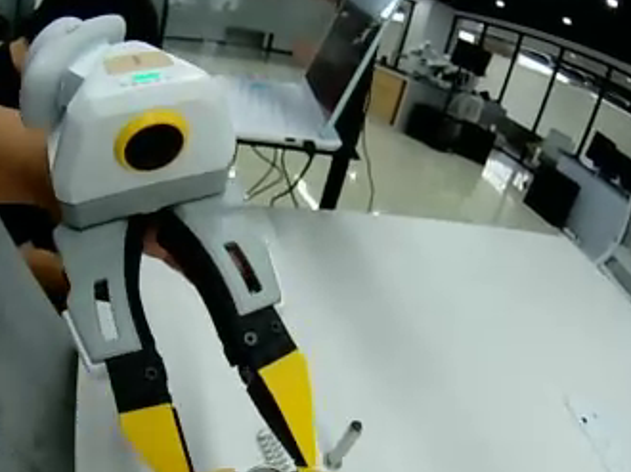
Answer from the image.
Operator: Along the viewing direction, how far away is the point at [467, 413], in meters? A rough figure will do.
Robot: Close to 0.39 meters.
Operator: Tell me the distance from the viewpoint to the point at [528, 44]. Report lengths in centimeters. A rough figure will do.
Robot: Approximately 458 centimeters.
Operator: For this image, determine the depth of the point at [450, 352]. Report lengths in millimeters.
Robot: Its depth is about 470 millimeters.
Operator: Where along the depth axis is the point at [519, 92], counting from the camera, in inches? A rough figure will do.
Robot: Somewhere near 191 inches.
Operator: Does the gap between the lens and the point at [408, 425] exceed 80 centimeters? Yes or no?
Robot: no
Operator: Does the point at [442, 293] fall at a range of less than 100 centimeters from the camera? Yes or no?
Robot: yes
